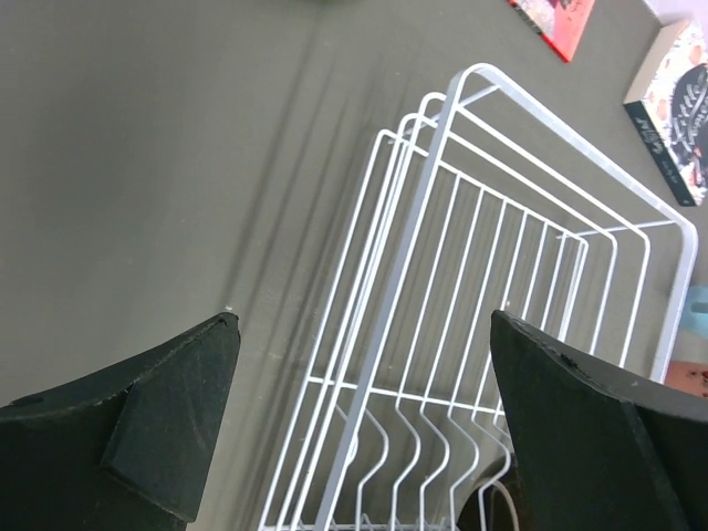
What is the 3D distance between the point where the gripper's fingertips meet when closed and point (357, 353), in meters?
0.204

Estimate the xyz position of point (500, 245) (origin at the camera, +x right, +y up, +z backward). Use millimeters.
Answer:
(137, 21, -420)

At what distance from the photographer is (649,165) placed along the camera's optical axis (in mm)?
549

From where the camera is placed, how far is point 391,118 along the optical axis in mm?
346

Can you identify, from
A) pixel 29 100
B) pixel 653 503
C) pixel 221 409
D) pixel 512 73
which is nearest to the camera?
pixel 653 503

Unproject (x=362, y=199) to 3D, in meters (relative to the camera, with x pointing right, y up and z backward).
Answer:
(0.002, 0.052, -0.337)

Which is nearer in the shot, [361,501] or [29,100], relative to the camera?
[29,100]

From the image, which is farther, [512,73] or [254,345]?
[512,73]

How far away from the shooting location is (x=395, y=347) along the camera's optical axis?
365 millimetres

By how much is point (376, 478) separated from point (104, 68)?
35.7cm

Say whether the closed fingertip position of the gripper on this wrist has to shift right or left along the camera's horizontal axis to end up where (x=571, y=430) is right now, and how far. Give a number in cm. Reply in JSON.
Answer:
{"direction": "right", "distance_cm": 4.3}

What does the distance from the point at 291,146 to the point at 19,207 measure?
0.537 ft

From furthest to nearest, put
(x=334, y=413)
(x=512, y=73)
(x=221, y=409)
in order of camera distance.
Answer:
(x=512, y=73) > (x=334, y=413) > (x=221, y=409)

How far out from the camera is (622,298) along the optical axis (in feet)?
1.774

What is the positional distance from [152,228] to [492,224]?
0.295m

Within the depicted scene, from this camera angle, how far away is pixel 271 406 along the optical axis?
0.313m

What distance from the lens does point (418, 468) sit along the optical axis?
0.390 m

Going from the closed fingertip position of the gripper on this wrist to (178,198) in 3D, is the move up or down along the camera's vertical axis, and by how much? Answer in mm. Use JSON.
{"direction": "up", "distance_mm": 62}

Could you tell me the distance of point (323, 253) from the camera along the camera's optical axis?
0.325m

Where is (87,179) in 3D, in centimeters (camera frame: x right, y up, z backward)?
(-15.6, 5.0, -24.5)

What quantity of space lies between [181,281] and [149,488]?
203 mm

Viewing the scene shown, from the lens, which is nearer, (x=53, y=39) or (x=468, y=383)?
(x=53, y=39)

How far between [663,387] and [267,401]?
0.887 feet

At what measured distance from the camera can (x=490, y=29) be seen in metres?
0.393

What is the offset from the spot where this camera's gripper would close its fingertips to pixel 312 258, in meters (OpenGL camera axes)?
(-0.036, 0.025, -0.171)

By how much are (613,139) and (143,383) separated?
0.568 metres

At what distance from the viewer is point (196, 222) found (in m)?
0.277
